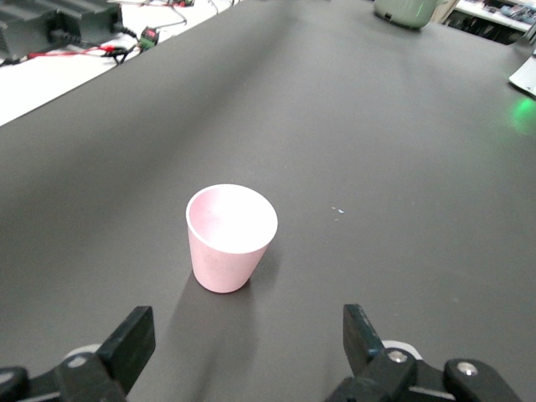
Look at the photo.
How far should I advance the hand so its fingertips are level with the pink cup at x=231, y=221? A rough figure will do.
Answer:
approximately 152 millimeters
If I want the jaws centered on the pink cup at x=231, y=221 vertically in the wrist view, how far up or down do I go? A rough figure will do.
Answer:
33 millimeters up
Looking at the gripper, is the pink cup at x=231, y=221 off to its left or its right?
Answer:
left
